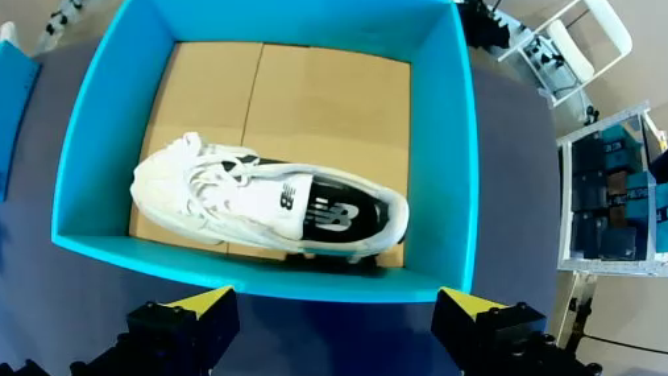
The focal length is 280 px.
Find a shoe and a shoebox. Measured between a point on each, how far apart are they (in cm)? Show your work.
Shoe: at (211, 193), depth ~ 22.5 cm
Shoebox: at (316, 25), depth ~ 30.3 cm
Difference across the image ~ 22.5 cm
Depth difference = 30.3 - 22.5 = 7.8 cm
Straight-line distance = sqrt(difference across the image**2 + depth difference**2) = sqrt(22.5**2 + 7.8**2) = 23.8 cm
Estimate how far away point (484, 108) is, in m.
0.378
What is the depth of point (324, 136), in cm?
33.5
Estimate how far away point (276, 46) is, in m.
0.341
